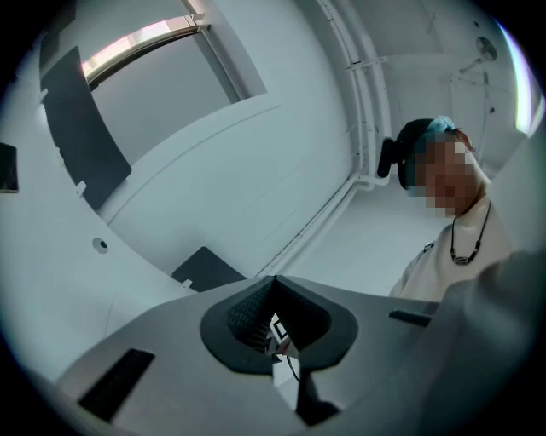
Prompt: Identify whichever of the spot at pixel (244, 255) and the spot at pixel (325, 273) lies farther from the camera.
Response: the spot at pixel (325, 273)

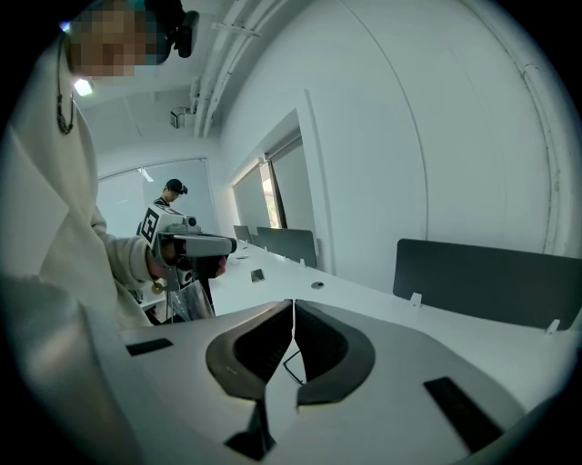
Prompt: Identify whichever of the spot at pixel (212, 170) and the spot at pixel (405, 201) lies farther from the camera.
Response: the spot at pixel (212, 170)

